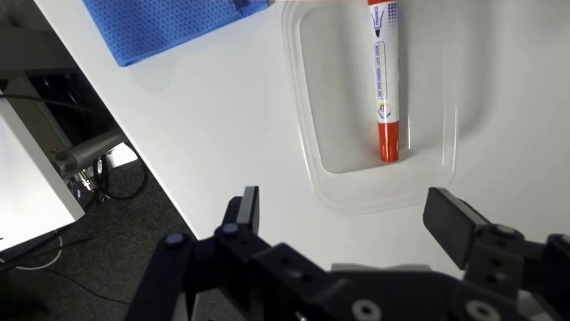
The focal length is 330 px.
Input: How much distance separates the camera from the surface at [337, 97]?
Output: 11.2 in.
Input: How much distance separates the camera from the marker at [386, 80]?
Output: 10.5 in.
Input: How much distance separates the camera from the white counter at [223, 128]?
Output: 11.4 in.
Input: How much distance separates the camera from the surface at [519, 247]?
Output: 4.4 in.
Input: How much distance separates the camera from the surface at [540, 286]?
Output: 4.7 in.
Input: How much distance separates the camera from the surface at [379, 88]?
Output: 10.7 in.
